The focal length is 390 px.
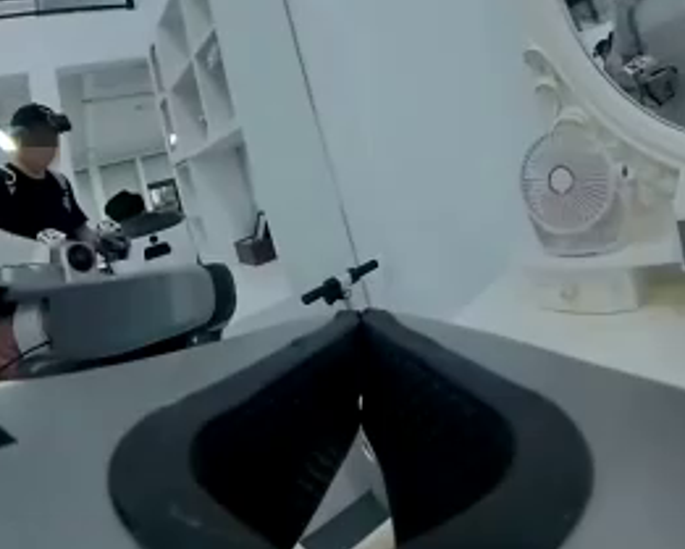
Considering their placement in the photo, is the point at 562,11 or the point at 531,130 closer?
the point at 562,11

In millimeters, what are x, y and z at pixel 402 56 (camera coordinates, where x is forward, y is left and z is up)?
(819, -143, 497)

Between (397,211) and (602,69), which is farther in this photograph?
(397,211)

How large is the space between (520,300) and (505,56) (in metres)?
0.454

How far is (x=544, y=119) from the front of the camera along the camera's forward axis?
0.597 metres

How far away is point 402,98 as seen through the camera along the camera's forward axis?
0.876 meters

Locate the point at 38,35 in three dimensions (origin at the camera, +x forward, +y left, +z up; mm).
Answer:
(2430, 2602, 1724)

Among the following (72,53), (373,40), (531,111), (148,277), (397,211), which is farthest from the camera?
(72,53)

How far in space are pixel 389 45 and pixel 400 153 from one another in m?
0.274

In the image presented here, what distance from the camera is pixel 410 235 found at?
41.56 inches

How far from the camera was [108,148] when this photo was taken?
319.1cm

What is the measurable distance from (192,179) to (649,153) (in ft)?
5.455

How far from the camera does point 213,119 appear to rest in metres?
1.245

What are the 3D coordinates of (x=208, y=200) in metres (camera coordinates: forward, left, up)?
(1.715, 0.594, 0.299)

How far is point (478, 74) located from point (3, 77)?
3.585 meters

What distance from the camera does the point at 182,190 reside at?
1952mm

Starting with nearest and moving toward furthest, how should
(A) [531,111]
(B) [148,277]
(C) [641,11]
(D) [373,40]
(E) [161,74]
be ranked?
(B) [148,277] → (C) [641,11] → (A) [531,111] → (D) [373,40] → (E) [161,74]

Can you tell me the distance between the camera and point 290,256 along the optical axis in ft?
3.918

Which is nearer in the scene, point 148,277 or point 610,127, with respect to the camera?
point 148,277

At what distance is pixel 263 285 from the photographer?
1390 mm

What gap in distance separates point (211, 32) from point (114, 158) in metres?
2.804

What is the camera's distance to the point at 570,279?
56.3 centimetres

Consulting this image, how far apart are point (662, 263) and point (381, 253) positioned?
0.796 metres
